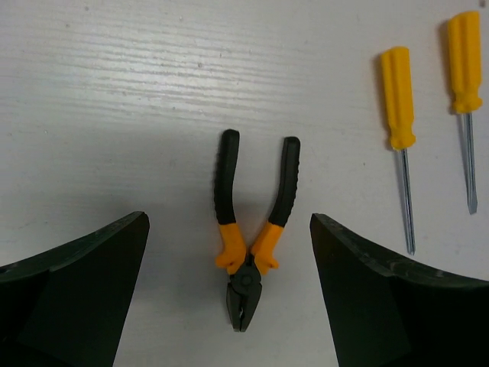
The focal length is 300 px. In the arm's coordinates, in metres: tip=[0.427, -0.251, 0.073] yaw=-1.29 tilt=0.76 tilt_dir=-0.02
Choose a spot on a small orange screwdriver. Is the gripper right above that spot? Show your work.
Small orange screwdriver: at (396, 70)
Where the gripper would land: (209, 198)
Error right in the image ≈ 0.121 m
Error up in the image ≈ 0.084 m
Image right, in the arm's axes = (cos(yaw), sin(yaw)) = (cos(-1.29), sin(-1.29)) = (0.277, -0.961)
Image up, in the arm's axes = (-sin(yaw), cos(yaw)) = (0.961, 0.277)
Move = error right × image right + error up × image up = 0.121 × (0.277, -0.961) + 0.084 × (0.961, 0.277) = (0.114, -0.093) m
Target = tip + move = (0.427, -0.251) + (0.114, -0.093) = (0.541, -0.344) m
Length of the move = √(0.114² + (-0.093)²) = 0.147 m
Lined up (within 0.02 m)? 0.147 ≥ 0.02, so no
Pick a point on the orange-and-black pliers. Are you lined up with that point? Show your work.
Orange-and-black pliers: at (245, 267)
Where the gripper would land: (209, 198)
Error right in the image ≈ 0.022 m
Error up in the image ≈ -0.046 m
Image right, in the arm's axes = (cos(yaw), sin(yaw)) = (cos(-1.29), sin(-1.29)) = (0.277, -0.961)
Image up, in the arm's axes = (-sin(yaw), cos(yaw)) = (0.961, 0.277)
Move = error right × image right + error up × image up = 0.022 × (0.277, -0.961) + (-0.046) × (0.961, 0.277) = (-0.038, -0.034) m
Target = tip + move = (0.427, -0.251) + (-0.038, -0.034) = (0.389, -0.285) m
Length of the move = √((-0.038)² + (-0.034)²) = 0.051 m
Lined up (within 0.02 m)? 0.051 ≥ 0.02, so no
